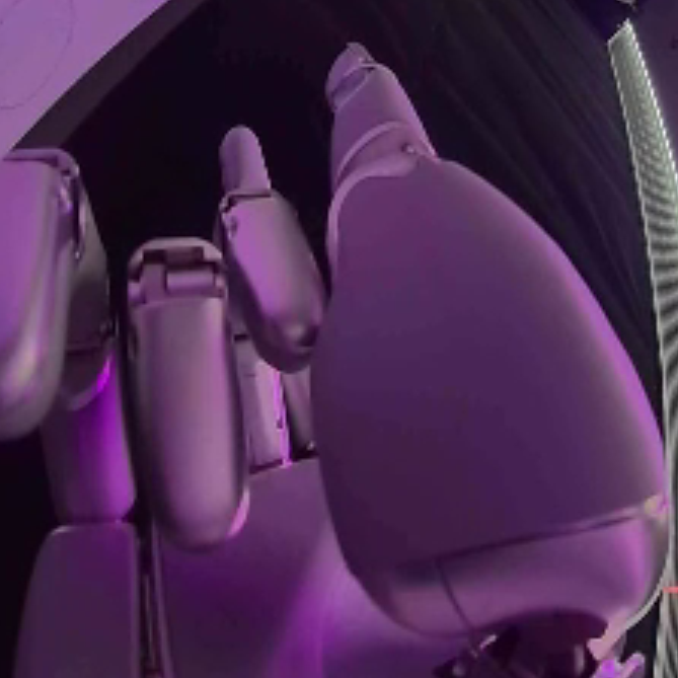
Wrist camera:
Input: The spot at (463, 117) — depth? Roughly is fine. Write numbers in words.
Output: One hundred four centimetres
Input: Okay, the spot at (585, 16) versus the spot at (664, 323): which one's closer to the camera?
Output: The spot at (664, 323)
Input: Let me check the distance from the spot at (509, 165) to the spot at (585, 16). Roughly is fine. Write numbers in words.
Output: Two hundred twenty-seven centimetres
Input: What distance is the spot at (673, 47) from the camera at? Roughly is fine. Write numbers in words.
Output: One hundred eighty-seven centimetres
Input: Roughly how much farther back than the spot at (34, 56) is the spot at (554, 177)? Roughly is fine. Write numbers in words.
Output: One hundred thirteen centimetres
